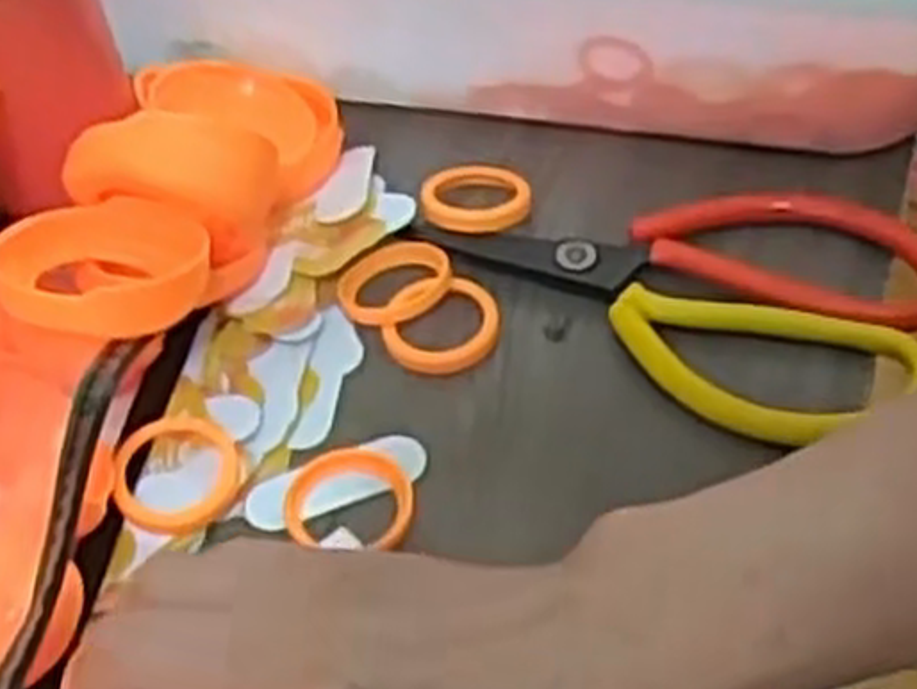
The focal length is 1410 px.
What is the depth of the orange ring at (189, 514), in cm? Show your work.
Endpoints: (113, 476), (247, 476)
Real span ≈ 3.7 cm
Apparent span = 247 − 113 = 134 px
Depth = focal length × real span ÷ apparent span = 1410 × 3.7 ÷ 134 = 38.9 cm
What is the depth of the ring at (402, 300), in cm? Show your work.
Endpoints: (337, 282), (451, 282)
Real span ≈ 3.5 cm
Apparent span = 451 − 337 = 114 px
Depth = focal length × real span ÷ apparent span = 1410 × 3.5 ÷ 114 = 43.3 cm
